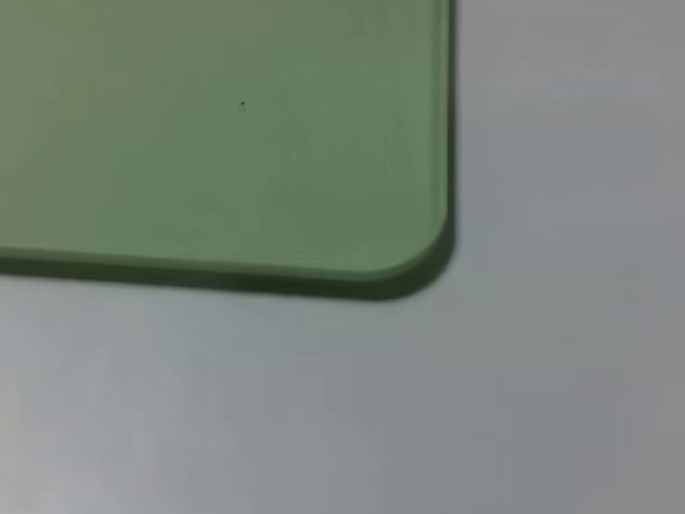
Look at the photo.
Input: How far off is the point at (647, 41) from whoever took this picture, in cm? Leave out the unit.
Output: 47.5
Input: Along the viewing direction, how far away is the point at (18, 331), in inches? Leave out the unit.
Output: 15.2
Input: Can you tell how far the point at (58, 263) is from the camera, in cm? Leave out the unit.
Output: 40.2
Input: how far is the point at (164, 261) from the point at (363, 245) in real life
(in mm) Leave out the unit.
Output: 76
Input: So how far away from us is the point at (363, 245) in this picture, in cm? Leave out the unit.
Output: 40.9
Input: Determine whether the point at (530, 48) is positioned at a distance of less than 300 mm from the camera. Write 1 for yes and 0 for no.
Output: 0
